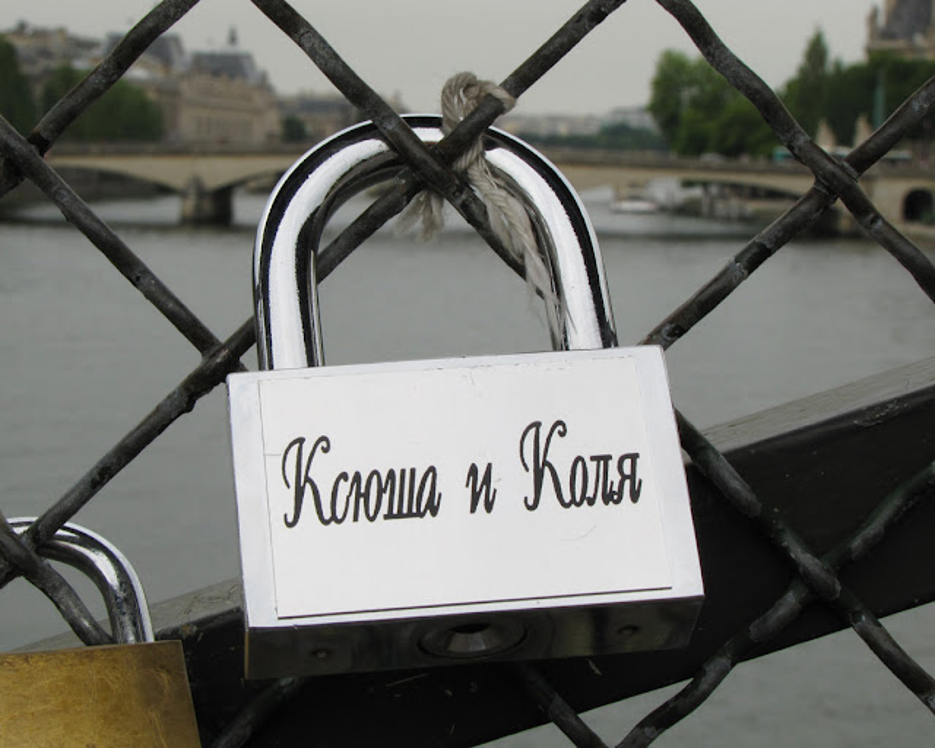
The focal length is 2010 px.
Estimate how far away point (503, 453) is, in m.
0.279
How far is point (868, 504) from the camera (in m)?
0.341
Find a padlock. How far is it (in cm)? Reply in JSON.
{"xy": [417, 479], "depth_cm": 27.7}
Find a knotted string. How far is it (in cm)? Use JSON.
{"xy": [487, 190], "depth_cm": 30.5}
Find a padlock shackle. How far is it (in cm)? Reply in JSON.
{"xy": [361, 171], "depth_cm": 30.6}
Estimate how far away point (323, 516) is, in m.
0.276
